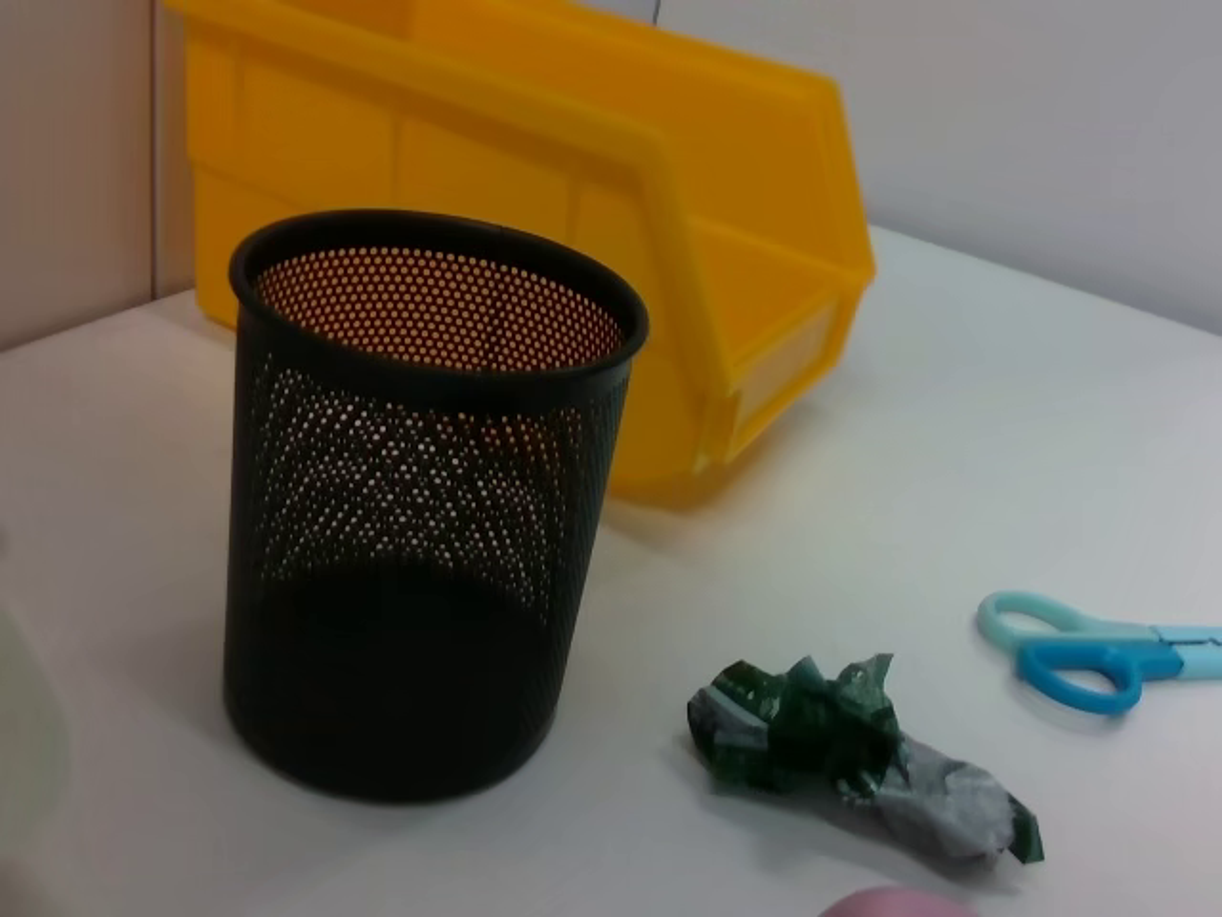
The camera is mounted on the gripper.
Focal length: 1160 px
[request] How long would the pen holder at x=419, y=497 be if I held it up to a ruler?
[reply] around 0.130 m
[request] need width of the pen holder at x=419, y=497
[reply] around 0.075 m
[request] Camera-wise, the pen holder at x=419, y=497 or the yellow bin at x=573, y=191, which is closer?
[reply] the pen holder
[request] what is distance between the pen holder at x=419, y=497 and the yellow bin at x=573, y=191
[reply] around 0.138 m
